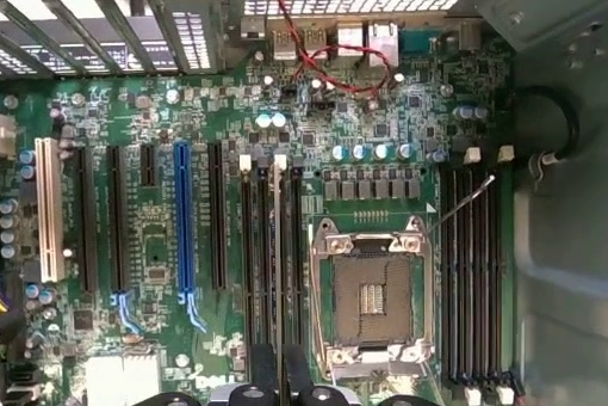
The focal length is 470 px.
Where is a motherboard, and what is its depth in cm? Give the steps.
Pixel: (193, 220)
Edge pixels: (1, 232), (511, 228)
Span in the image = √((511 − 1)² + (232 − 228)²) = 510 px
Actual span ≈ 31.5 cm
Depth = focal length × actual span / span in the image = 470 × 31.5 / 510 = 29.0 cm
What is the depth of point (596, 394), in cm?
23.7
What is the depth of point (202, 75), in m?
0.287
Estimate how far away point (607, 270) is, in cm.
22.7
